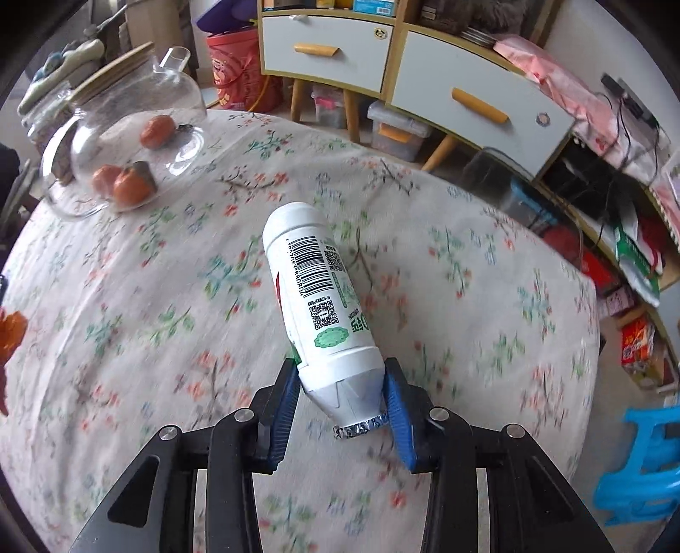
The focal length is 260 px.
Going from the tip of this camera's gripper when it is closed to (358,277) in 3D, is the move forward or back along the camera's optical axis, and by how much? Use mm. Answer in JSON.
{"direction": "forward", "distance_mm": 28}

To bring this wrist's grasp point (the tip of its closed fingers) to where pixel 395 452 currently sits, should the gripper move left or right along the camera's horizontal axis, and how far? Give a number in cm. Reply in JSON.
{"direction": "right", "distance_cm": 2.8}

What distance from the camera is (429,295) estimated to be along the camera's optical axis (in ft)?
0.51

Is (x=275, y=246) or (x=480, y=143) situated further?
(x=480, y=143)

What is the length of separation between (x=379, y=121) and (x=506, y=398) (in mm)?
682

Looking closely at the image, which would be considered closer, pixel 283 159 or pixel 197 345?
pixel 197 345

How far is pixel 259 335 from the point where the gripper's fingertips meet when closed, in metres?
0.05

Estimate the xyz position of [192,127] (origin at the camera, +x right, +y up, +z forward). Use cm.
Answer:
(-15.6, 17.9, 19.8)

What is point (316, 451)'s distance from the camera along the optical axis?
0.12m

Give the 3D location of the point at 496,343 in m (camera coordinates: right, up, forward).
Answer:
(0.100, -0.029, 0.148)

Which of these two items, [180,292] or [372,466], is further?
[180,292]

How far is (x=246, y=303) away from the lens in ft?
0.48

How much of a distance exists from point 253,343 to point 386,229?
0.11 m

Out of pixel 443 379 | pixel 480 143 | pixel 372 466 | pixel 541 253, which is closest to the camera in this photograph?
pixel 372 466

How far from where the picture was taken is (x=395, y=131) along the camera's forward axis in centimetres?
57.2

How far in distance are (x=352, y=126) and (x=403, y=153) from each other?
0.532 feet

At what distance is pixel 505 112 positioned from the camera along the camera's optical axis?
33.9cm

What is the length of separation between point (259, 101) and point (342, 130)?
0.33m

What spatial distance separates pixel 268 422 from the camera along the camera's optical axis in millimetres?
74

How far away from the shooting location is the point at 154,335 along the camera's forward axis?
0.431 ft

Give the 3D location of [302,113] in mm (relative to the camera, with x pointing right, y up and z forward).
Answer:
(-129, 611, 698)

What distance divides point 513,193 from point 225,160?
2.186ft

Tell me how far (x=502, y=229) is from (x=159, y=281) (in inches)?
10.27

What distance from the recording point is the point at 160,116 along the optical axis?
17.2 cm

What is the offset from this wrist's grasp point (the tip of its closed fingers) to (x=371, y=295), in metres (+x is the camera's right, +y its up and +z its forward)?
(0.016, 0.039, 0.024)

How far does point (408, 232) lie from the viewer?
0.564 feet

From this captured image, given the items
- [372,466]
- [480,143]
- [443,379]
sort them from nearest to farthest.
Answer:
[372,466], [443,379], [480,143]
